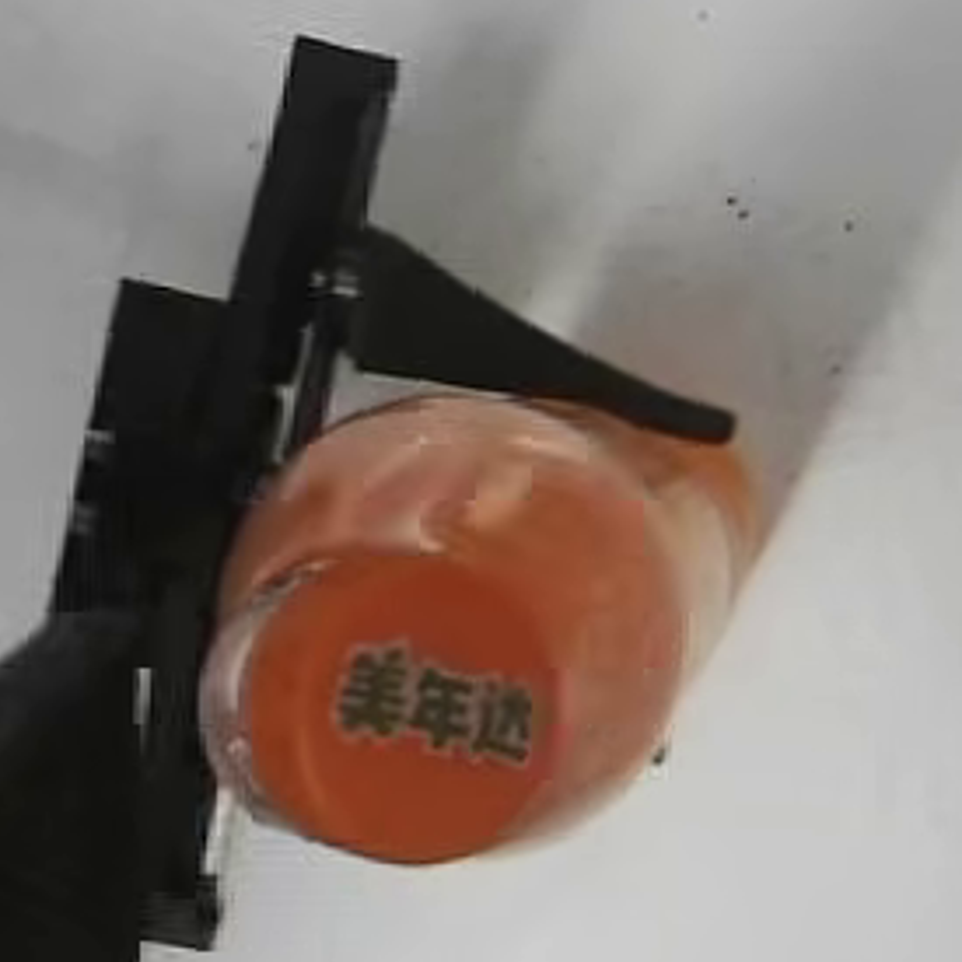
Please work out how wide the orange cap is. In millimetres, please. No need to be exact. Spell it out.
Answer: Thirty millimetres
